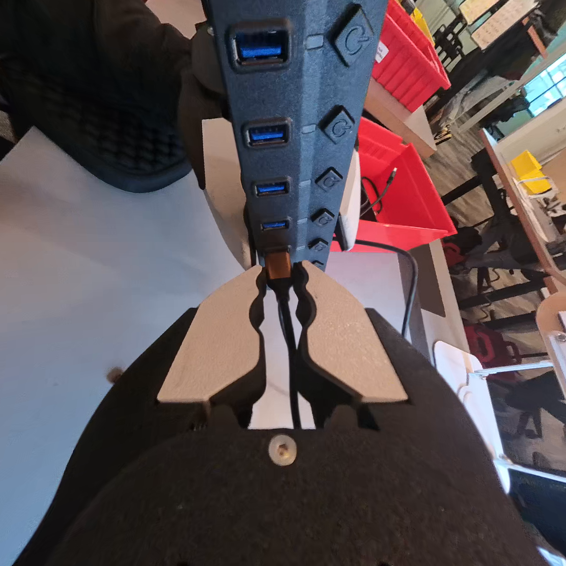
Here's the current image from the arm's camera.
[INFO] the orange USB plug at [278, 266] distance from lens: 12.7 cm.
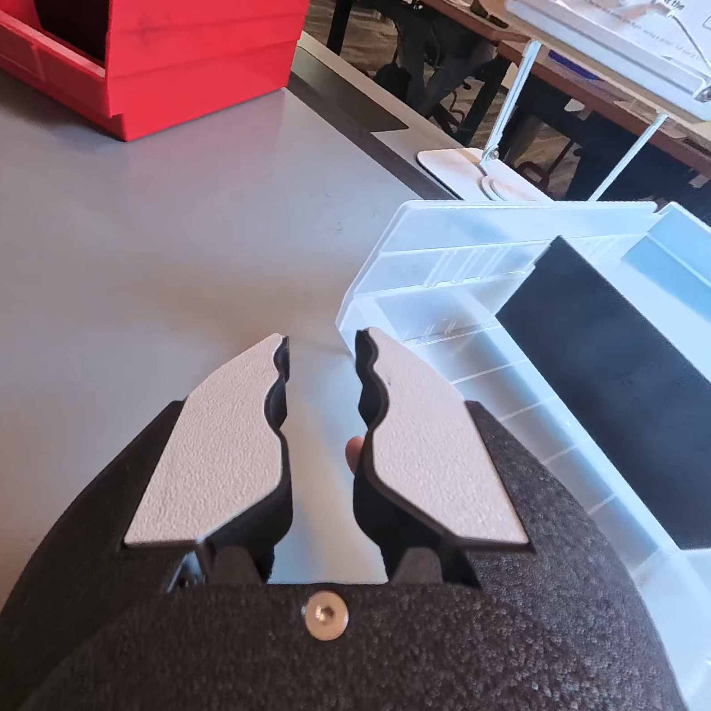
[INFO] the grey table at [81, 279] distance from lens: 20.4 cm.
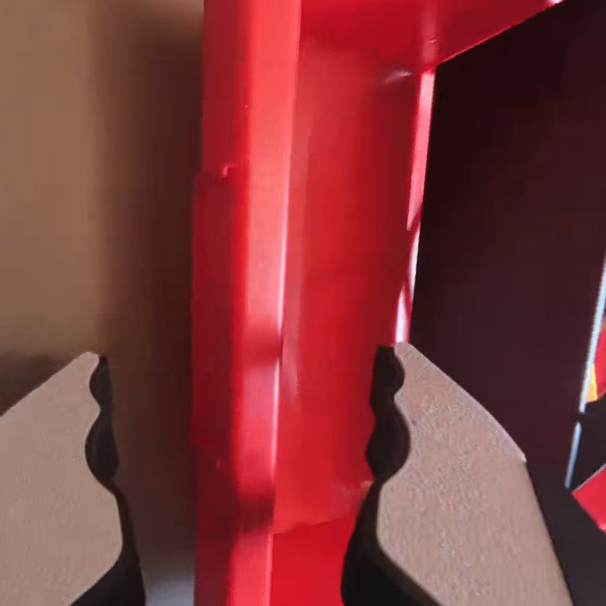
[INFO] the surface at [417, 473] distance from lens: 8.6 cm.
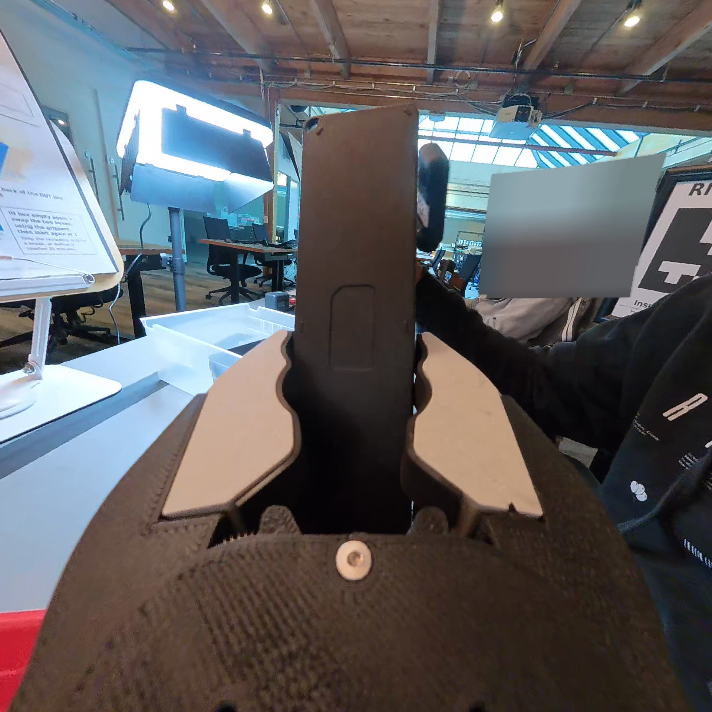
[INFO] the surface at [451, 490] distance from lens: 6.5 cm.
